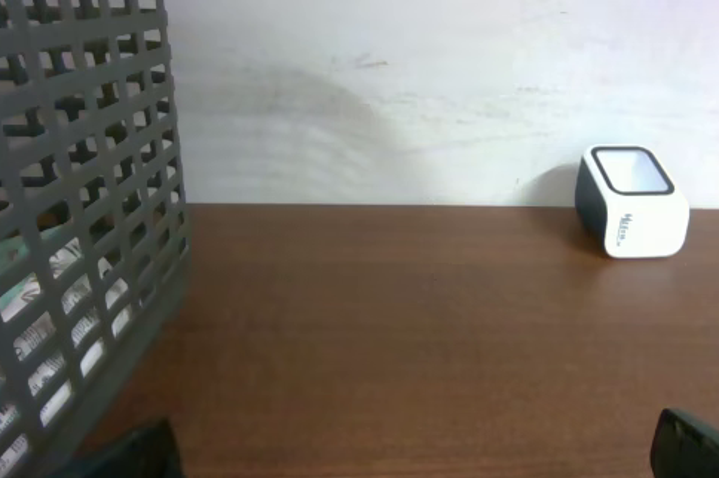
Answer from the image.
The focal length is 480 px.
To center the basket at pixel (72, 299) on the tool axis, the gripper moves 7 inches to the left and 2 inches down.
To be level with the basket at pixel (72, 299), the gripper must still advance 6 inches.
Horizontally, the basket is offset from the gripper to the left.
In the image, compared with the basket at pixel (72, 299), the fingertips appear lower.
